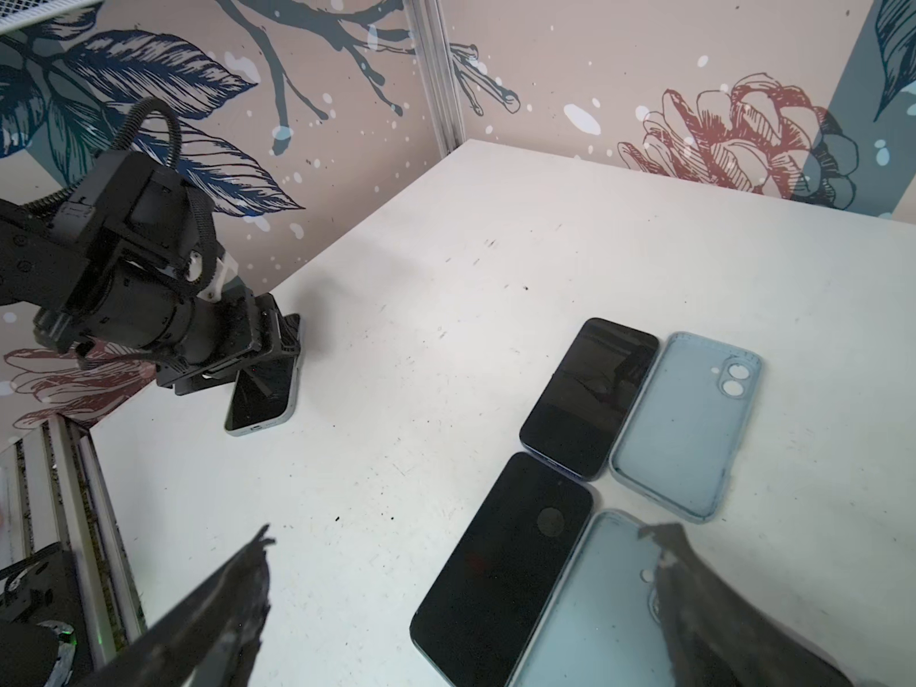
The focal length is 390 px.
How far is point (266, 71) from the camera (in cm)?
52.1
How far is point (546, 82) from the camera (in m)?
0.578
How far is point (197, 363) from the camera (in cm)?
34.0
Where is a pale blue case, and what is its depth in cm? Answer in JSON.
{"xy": [676, 446], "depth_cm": 30.3}
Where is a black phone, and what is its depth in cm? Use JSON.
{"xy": [481, 608], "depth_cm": 26.0}
